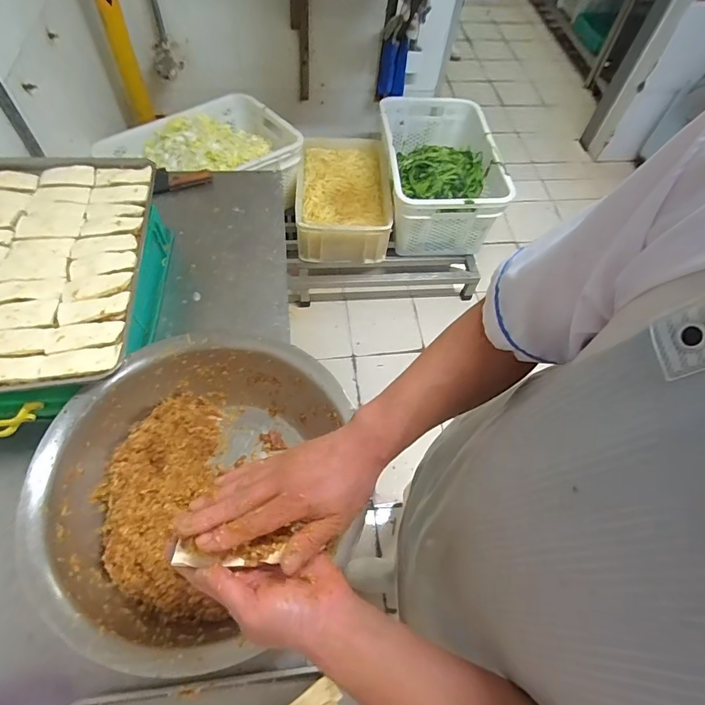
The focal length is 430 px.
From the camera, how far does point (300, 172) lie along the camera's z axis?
5.809 ft

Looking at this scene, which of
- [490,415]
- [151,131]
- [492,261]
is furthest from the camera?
[492,261]

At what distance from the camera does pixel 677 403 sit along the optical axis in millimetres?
231

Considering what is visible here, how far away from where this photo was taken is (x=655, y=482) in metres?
0.23

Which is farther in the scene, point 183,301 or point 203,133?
point 203,133

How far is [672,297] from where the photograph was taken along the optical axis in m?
0.24

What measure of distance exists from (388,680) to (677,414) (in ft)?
1.01

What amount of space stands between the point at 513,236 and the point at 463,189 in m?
0.47

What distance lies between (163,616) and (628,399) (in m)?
0.65

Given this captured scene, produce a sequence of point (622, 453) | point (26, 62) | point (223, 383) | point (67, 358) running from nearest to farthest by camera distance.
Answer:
point (622, 453)
point (67, 358)
point (223, 383)
point (26, 62)

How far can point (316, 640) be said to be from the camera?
1.214 feet

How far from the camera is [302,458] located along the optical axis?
43.6 centimetres

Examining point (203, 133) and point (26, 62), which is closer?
point (26, 62)

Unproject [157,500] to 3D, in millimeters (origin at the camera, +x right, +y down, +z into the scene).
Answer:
(-297, 226, 656)

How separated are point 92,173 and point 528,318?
94.5cm

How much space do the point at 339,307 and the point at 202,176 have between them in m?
0.90

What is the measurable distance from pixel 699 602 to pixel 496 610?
0.19 meters

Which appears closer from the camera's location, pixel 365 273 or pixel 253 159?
pixel 253 159

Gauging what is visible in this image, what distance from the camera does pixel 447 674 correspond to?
14.23 inches

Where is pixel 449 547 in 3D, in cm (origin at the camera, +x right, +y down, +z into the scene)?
(9.6, 19.3, 42.6)

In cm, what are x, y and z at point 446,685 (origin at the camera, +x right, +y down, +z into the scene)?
(7.8, 27.5, 35.5)

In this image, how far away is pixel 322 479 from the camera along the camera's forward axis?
16.23 inches

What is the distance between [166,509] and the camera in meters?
0.65
